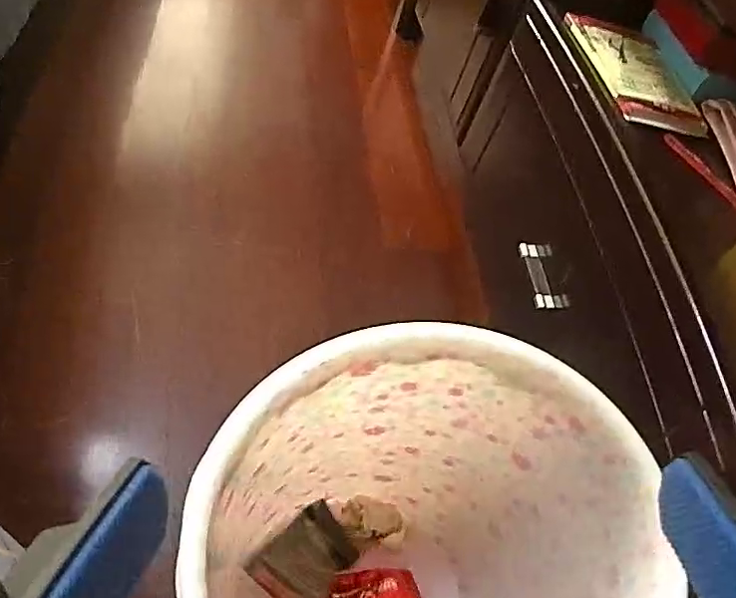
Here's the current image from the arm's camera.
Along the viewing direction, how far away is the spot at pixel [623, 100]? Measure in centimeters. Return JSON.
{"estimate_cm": 54.6}

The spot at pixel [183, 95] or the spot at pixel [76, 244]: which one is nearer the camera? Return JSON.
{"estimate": "spot at pixel [76, 244]"}

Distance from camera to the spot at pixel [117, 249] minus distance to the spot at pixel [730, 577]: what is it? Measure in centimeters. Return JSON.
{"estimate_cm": 69.6}

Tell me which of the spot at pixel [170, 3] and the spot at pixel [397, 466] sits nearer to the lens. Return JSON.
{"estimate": "spot at pixel [397, 466]"}

